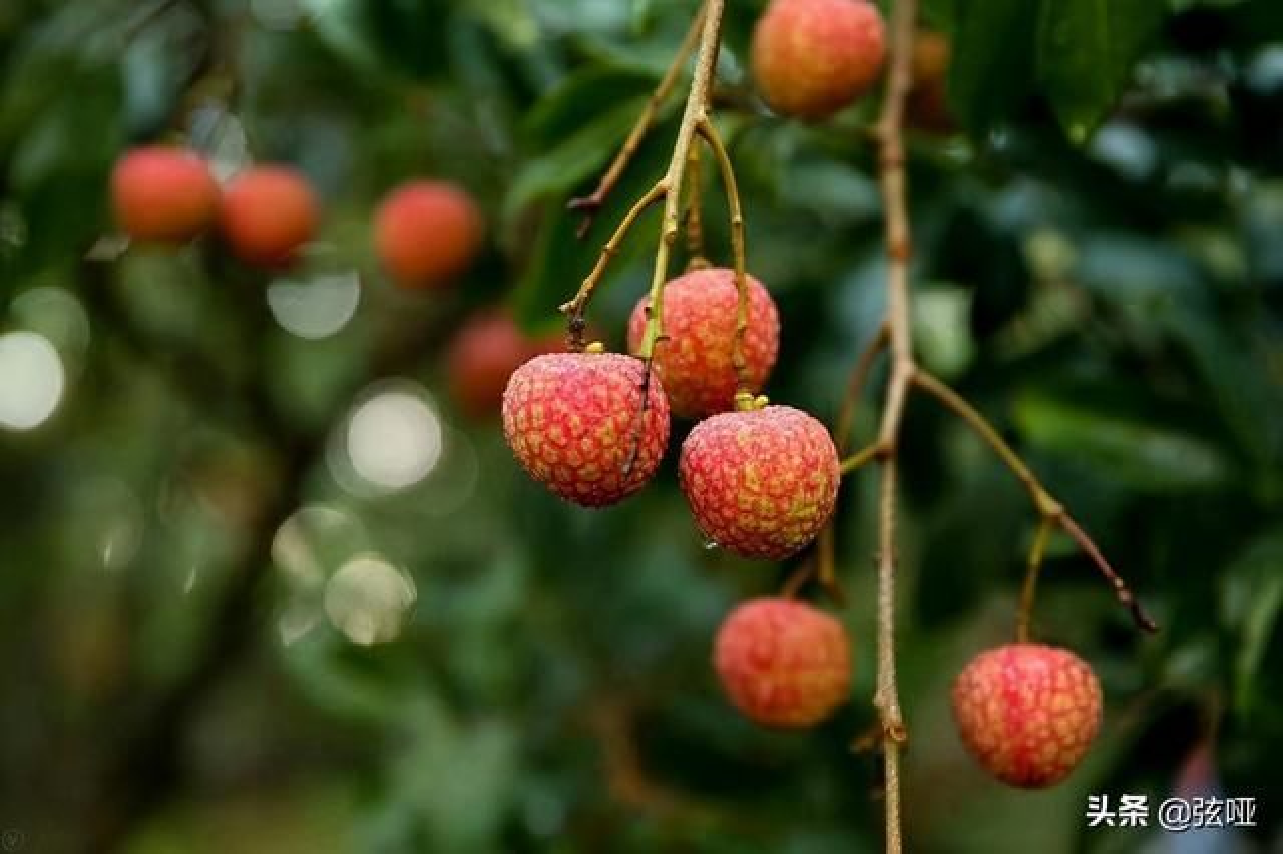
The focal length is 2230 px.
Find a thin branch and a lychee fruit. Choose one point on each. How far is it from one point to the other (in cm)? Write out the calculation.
Thin branch: at (738, 259), depth ~ 43.1 cm
Lychee fruit: at (586, 423), depth ~ 41.8 cm
Difference across the image ~ 4.3 cm
Depth difference = 43.1 - 41.8 = 1.3 cm
Total distance = sqrt(difference across the image**2 + depth difference**2) = sqrt(4.3**2 + 1.3**2) = 4.5 cm
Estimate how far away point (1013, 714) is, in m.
0.487
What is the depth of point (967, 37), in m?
0.542
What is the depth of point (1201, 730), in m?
0.628
